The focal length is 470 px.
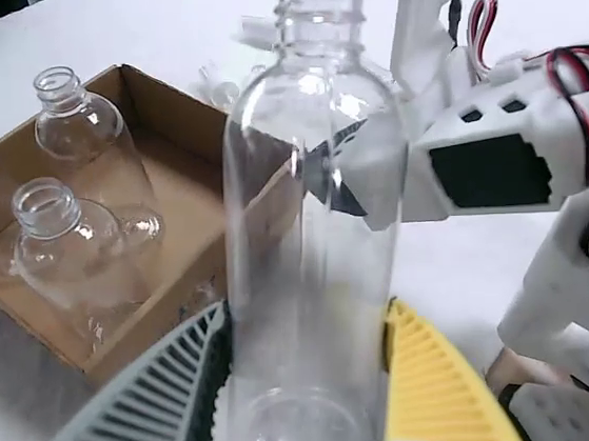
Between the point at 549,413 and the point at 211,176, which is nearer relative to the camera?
the point at 549,413

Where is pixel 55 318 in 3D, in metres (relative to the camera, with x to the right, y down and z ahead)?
(-0.143, 0.058, 0.282)

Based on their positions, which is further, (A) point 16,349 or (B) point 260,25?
(B) point 260,25

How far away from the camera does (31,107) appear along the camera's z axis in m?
0.391

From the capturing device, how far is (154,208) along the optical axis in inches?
12.77

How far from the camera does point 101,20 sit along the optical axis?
461 mm

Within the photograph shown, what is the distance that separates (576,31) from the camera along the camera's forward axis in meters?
0.483

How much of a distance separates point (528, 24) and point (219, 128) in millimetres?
361

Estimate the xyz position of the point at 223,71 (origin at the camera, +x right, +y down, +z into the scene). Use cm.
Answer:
(-6.0, -12.6, 39.8)

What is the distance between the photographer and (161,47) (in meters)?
0.425

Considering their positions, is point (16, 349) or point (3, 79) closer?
point (16, 349)

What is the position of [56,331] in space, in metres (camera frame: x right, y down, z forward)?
(-0.140, 0.065, 0.277)

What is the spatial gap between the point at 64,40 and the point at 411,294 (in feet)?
1.277

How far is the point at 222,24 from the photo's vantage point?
440 millimetres

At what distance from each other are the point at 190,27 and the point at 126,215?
0.219m

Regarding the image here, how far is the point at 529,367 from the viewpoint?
277mm

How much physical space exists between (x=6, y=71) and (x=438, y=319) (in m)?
0.420

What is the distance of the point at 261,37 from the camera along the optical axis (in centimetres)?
42.6

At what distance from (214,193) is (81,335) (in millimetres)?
128

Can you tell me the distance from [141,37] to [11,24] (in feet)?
0.485

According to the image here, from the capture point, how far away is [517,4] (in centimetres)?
51.6
